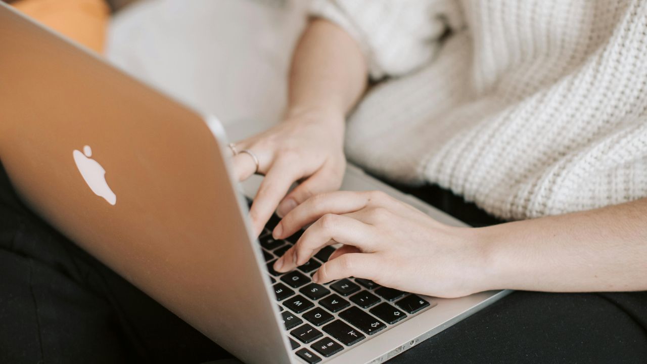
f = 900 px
Along its longest axis, the black keyboard key at pixel (362, 320) measures 2.6 cm.
The distance from the camera to the black keyboard key at pixel (362, 320) comes out to 53.5 cm.
